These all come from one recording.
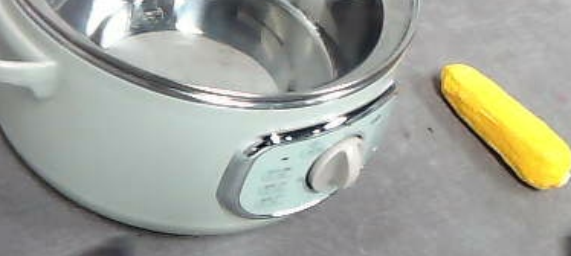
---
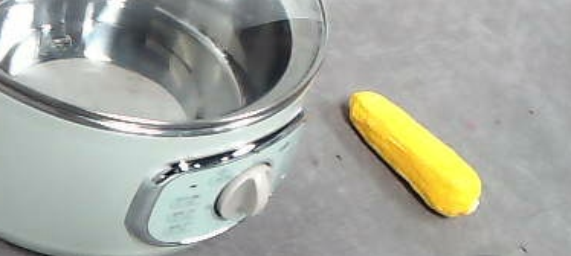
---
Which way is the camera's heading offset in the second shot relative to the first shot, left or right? right
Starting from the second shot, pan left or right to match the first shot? left
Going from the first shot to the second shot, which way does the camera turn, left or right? right
